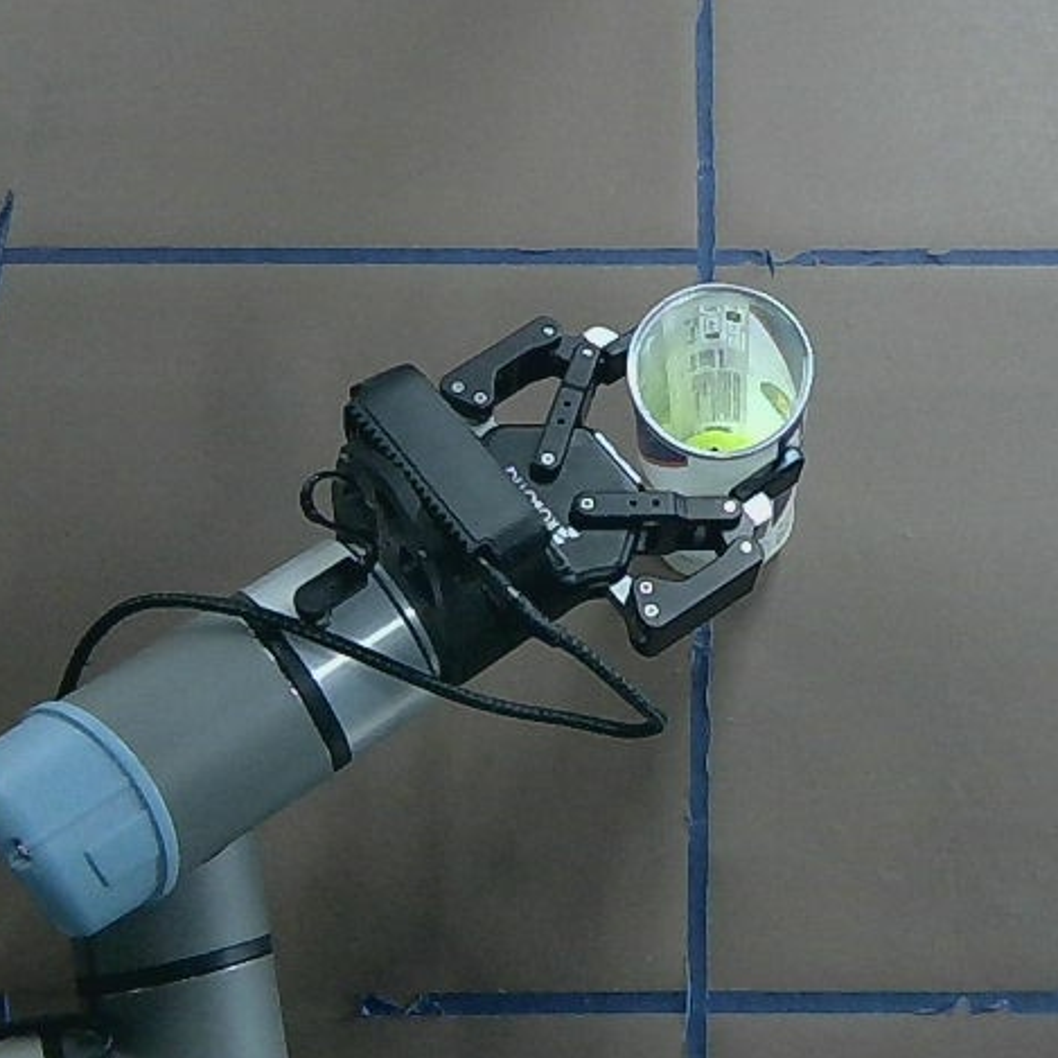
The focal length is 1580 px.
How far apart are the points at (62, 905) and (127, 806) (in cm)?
3.8
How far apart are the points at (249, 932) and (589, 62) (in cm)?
53.8
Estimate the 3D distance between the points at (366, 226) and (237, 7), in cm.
17.4
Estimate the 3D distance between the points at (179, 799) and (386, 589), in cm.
10.0
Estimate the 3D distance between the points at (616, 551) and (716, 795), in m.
0.22
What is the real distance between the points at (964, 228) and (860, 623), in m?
0.24
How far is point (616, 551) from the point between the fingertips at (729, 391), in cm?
9.8
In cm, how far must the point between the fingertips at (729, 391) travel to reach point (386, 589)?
17.9
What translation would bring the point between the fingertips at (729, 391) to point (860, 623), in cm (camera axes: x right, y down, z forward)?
6.7, 11.6, 14.3
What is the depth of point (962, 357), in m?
0.88
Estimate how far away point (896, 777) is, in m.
0.80
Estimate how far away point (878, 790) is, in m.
0.79
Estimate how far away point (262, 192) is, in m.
0.91
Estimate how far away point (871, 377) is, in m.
0.88
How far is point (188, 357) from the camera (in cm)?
86.9
